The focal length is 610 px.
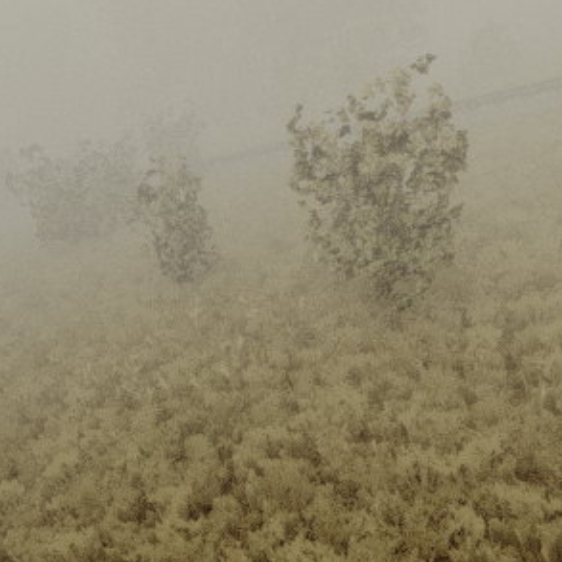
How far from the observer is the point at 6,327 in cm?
1790

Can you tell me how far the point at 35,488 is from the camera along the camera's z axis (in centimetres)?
872

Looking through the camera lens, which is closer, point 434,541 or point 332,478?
point 434,541

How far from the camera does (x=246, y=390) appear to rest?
10256 mm

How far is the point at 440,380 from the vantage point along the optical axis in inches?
349

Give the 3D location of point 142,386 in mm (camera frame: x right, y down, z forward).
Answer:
(-2427, 1859, 10423)

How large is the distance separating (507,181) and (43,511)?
47.6ft

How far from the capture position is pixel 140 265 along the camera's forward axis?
65.1 ft

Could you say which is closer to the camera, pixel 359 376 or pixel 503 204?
pixel 359 376

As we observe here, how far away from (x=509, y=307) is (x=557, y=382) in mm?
2006

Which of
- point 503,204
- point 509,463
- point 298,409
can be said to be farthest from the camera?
point 503,204

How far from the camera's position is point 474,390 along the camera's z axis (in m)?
9.00

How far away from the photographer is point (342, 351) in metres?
10.8

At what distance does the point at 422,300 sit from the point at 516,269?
6.88ft

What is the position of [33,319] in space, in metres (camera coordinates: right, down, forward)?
(-7.67, 1.16, 18.07)

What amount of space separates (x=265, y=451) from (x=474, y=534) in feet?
10.2

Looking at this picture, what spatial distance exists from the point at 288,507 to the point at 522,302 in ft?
16.9

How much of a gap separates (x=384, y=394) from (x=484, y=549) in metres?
3.73

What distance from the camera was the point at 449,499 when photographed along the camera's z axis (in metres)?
6.54

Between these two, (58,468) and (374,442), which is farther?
(58,468)

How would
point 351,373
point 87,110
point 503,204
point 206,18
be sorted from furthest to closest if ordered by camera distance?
point 87,110 → point 206,18 → point 503,204 → point 351,373

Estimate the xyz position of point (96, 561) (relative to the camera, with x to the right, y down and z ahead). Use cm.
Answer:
(-225, 347, 690)

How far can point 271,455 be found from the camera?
28.4 feet
